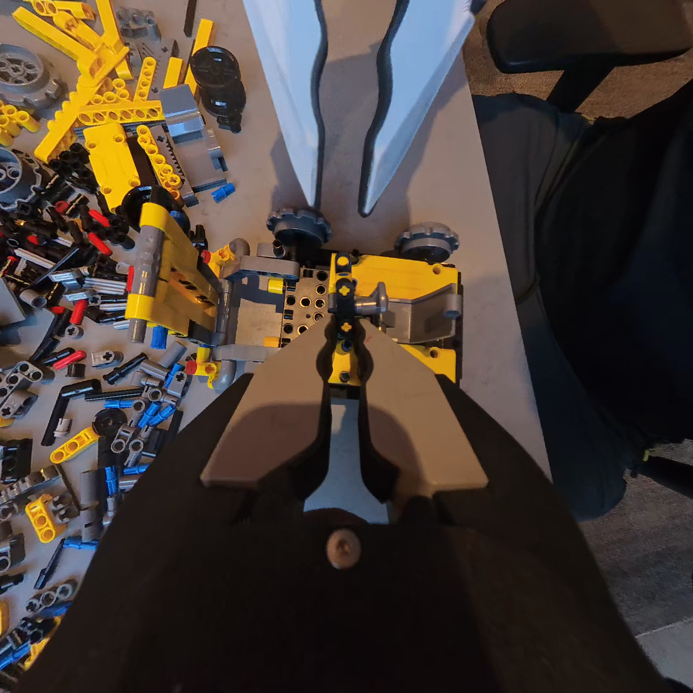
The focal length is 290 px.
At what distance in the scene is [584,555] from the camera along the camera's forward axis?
0.172ft

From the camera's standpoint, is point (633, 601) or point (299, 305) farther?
point (633, 601)

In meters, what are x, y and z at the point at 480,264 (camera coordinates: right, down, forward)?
(0.098, -0.060, 0.212)

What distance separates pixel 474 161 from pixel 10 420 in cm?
34.6

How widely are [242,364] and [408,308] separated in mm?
107

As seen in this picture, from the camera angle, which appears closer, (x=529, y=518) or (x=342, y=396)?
(x=529, y=518)

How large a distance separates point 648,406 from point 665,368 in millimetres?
54

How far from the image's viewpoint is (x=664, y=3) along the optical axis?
1.041 ft

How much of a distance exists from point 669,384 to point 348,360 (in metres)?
0.285

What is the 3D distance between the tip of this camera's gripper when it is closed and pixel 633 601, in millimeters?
1384

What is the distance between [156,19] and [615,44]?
0.433m

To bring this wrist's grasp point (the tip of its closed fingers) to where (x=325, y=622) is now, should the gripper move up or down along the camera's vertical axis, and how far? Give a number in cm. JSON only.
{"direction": "down", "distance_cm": 5.5}

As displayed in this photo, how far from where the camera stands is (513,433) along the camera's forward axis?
0.198 meters

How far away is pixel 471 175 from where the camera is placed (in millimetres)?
222

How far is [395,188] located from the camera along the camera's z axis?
0.213 m

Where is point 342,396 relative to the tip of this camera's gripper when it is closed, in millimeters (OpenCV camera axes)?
(-2, 42, 6)

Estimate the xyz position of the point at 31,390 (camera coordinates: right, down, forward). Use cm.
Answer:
(-18.2, 2.6, 16.8)

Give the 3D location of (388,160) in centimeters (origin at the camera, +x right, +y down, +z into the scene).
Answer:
(1.6, -7.1, 11.1)

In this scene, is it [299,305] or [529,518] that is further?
[299,305]

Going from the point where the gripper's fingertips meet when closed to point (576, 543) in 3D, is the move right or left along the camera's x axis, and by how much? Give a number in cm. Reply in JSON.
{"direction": "right", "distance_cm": 4.3}

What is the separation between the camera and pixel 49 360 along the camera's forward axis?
6.58 inches

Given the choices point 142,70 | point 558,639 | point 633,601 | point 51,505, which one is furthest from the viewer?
point 633,601

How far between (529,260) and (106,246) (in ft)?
1.213

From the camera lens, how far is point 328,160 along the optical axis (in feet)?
0.687

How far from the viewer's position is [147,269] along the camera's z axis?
9.6cm

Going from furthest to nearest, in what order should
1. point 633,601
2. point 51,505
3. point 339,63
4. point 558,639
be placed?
point 633,601
point 339,63
point 51,505
point 558,639

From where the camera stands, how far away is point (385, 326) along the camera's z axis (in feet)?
0.504
